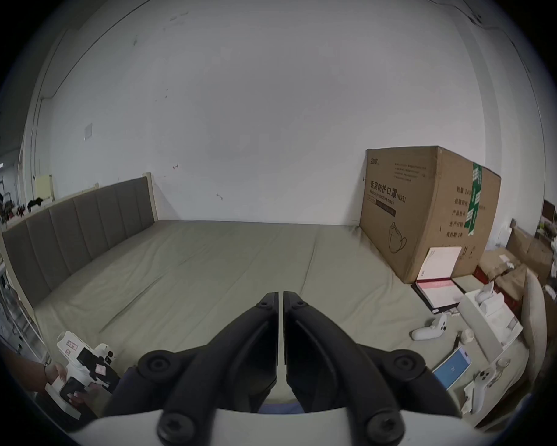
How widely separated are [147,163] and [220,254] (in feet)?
3.306

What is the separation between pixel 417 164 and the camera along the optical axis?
46.3cm

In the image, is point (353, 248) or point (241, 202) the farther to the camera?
point (241, 202)

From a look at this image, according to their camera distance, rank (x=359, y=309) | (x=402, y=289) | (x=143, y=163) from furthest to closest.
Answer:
1. (x=143, y=163)
2. (x=402, y=289)
3. (x=359, y=309)

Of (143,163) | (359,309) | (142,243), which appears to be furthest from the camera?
(143,163)

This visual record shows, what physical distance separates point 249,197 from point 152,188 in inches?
31.40

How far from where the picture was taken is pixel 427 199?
1.397ft

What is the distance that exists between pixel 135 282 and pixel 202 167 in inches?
31.75

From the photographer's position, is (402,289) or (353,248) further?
(353,248)

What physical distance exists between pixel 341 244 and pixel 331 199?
1.098 ft

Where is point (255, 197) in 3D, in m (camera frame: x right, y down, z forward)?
(-0.148, -0.160, 1.074)

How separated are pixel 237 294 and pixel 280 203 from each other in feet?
2.262

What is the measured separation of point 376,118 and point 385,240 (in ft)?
2.456

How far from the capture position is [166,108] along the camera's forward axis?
0.882 m

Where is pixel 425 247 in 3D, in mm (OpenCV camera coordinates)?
(515, 87, 458)

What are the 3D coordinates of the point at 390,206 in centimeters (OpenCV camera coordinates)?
(50.9, -7.5, 67.8)

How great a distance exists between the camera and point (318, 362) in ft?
0.188

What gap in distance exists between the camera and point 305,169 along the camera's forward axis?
0.992 meters

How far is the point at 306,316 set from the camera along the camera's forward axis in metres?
0.077

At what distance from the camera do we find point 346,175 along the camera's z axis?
0.985m

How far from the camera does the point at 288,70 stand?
775 mm

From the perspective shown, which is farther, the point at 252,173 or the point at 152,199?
the point at 152,199

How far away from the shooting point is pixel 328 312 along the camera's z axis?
0.429 m
